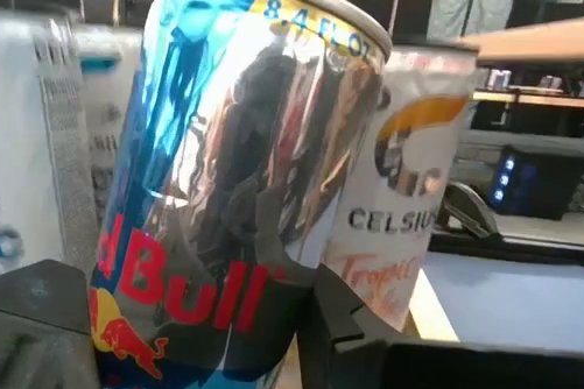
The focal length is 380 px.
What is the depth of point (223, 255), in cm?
7.6
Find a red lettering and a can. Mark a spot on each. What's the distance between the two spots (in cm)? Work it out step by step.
Red lettering: pixel (147, 296), depth ≈ 7.7 cm
Can: pixel (259, 77), depth ≈ 7.1 cm
Gap across the image ≈ 4.8 cm
Depth gap = 7.7 - 7.1 = 0.6 cm
Distance = sqrt(gap across the image^2 + depth gap^2) = sqrt(4.8^2 + 0.6^2) = 4.8 cm
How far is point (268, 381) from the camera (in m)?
0.090
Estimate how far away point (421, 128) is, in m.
0.120
